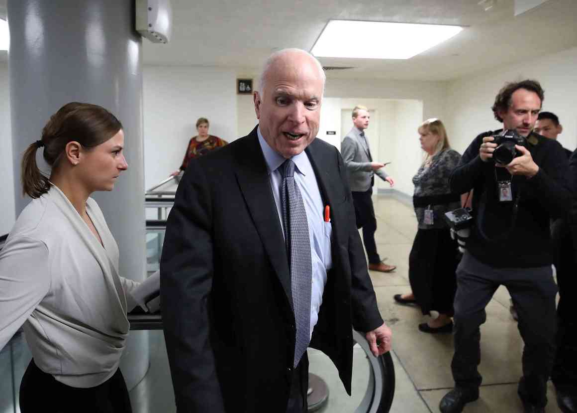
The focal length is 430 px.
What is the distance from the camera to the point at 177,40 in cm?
552

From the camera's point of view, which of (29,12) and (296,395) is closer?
(296,395)

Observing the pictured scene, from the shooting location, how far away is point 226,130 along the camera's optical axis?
785cm

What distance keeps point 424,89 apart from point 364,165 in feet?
18.2

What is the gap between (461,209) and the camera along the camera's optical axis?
7.26 ft

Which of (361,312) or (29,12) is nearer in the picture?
(361,312)

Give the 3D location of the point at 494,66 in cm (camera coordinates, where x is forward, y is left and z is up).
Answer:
(726, -350, 237)

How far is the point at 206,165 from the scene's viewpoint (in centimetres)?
110

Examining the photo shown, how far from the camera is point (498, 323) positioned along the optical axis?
3.56 meters

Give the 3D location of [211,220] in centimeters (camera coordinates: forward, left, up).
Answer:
(107, 19, -3)

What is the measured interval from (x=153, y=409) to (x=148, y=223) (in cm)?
123

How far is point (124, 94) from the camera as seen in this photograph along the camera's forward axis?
219 centimetres

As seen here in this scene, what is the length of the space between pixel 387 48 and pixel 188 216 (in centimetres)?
551

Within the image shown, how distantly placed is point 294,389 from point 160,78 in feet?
24.0

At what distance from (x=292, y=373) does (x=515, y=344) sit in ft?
8.78

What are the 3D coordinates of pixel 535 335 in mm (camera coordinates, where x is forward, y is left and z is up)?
(2082, -1205, -625)

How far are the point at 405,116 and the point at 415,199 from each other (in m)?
7.78

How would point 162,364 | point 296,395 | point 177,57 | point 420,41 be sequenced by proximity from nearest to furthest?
point 296,395
point 162,364
point 420,41
point 177,57

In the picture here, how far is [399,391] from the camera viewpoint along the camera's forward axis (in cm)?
264

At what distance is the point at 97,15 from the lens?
201 cm

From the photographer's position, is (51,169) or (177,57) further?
(177,57)

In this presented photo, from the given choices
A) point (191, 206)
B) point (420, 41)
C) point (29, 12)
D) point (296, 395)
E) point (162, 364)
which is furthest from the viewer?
point (420, 41)

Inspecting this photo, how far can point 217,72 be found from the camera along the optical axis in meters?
7.71
